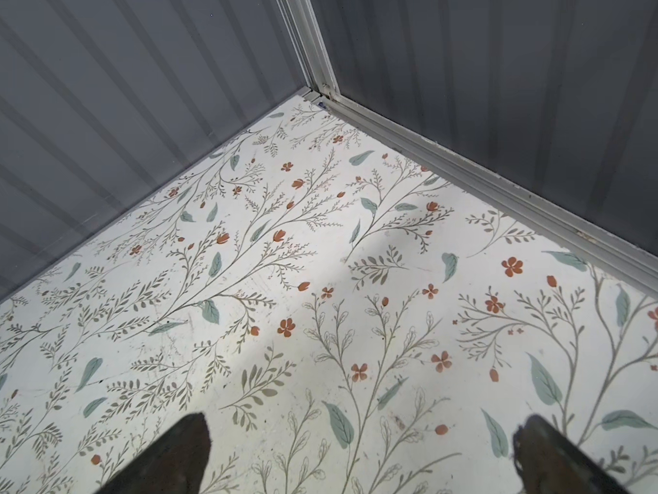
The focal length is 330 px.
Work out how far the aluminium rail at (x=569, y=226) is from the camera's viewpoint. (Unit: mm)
About 280 mm.
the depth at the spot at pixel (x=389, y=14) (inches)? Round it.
About 14 in.
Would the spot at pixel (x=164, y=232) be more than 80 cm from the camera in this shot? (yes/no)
No.
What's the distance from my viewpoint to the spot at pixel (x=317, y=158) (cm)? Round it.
About 42 cm.
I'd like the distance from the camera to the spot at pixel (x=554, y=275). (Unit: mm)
About 231 mm.
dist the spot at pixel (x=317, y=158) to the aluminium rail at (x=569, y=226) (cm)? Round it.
About 29 cm.
